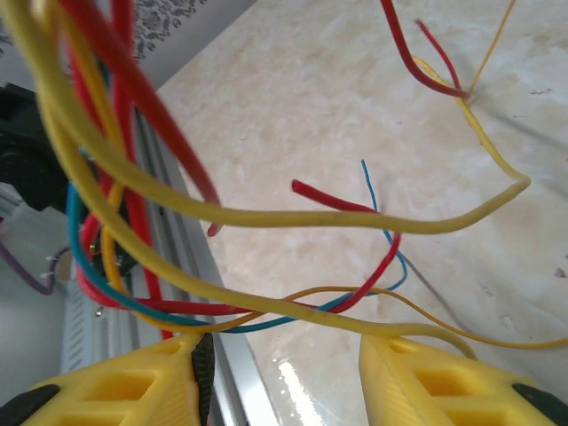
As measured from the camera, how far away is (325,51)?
1.189 ft

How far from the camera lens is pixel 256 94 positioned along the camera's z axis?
390 millimetres

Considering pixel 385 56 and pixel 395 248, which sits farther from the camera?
pixel 385 56

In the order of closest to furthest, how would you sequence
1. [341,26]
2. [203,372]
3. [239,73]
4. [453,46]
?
[203,372] < [453,46] < [341,26] < [239,73]

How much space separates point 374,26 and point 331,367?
31.7cm

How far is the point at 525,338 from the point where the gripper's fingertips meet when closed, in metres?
0.118

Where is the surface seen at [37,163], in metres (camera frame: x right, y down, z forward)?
(-0.213, -0.046, 0.298)

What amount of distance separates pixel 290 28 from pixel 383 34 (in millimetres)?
156

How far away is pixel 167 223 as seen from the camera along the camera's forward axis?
1.168ft

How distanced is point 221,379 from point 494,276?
0.166 meters

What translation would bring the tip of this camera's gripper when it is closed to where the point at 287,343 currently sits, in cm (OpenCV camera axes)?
(0.2, 4.0, 11.2)

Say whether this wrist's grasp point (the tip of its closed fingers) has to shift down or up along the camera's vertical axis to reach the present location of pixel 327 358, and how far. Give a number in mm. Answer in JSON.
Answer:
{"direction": "down", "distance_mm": 41}

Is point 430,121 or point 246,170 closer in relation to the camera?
point 430,121

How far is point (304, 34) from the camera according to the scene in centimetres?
41.0

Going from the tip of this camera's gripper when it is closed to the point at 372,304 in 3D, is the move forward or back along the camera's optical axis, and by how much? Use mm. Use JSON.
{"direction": "forward", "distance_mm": 98}

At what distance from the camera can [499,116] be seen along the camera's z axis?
0.698 feet

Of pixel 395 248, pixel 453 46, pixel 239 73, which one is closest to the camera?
pixel 395 248

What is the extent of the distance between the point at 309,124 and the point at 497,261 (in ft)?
0.630

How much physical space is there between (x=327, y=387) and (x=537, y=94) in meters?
0.209

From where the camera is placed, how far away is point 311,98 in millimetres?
330

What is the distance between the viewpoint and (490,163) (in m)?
0.199

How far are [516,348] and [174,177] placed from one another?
34.6 centimetres

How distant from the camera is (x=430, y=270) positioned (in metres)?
0.185

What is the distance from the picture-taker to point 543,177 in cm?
18.0

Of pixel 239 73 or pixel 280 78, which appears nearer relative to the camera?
pixel 280 78

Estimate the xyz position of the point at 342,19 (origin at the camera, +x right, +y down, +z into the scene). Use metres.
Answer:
(0.064, -0.219, 0.383)

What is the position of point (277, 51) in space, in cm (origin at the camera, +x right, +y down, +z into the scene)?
(-0.8, -20.2, 42.3)
